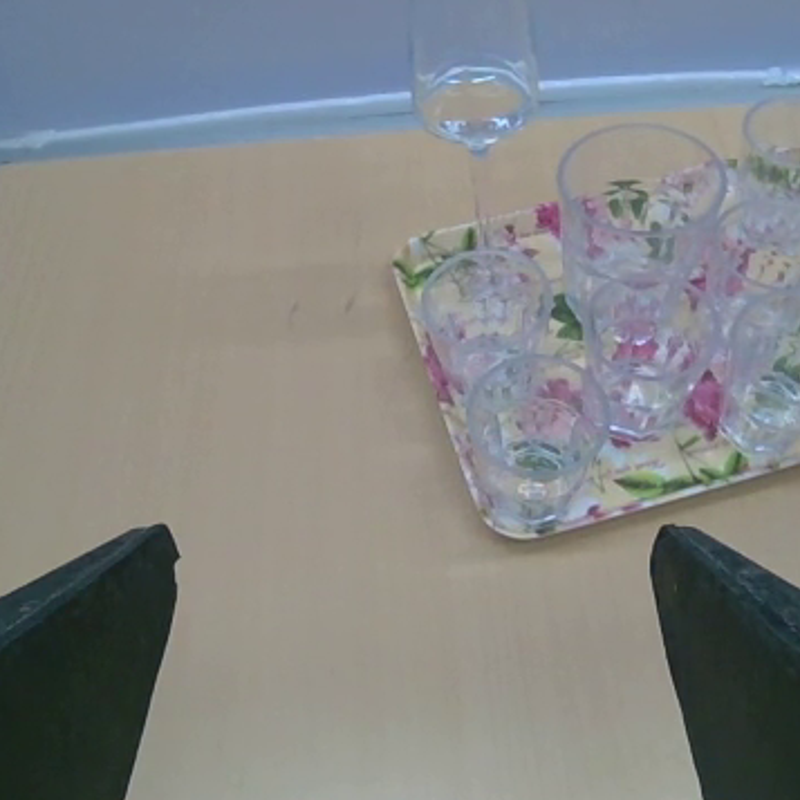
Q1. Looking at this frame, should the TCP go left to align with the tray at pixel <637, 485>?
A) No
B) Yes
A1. A

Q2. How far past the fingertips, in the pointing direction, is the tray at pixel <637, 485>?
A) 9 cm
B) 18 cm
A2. B

